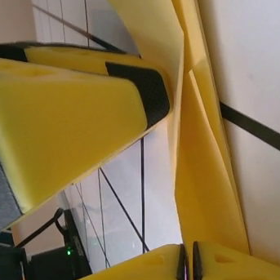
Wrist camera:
I want to know the distance between the gripper fingertips and the folded paper located at (203, 171). Answer in a sentence.
Answer:
Distance is 1 inch.
